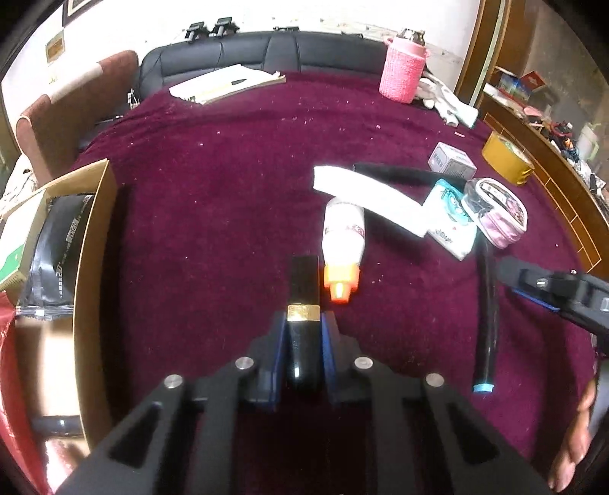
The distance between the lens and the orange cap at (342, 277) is 124 mm.
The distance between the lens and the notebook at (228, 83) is 343 mm.
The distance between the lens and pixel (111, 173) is 153 mm.
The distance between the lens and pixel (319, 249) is 158 mm.
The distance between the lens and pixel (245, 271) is 144 mm.
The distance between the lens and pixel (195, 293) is 132 mm.
